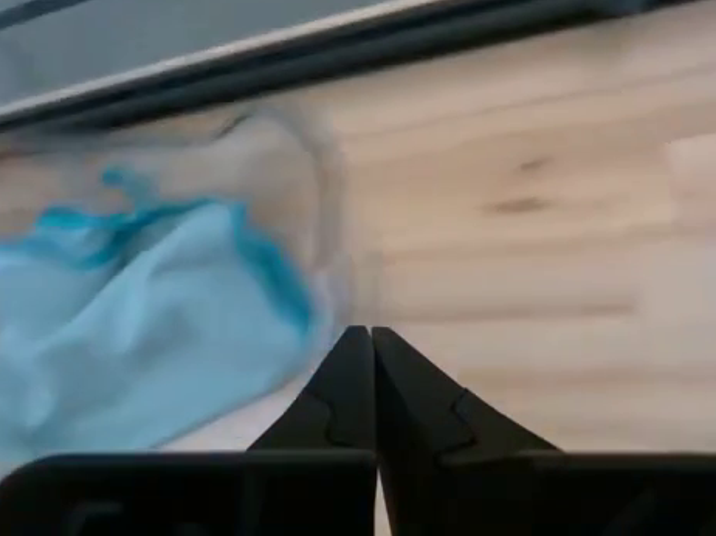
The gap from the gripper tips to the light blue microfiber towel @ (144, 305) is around 6.6 inches.
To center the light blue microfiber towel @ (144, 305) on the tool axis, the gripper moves 3.9 inches to the left and 2.0 inches down.
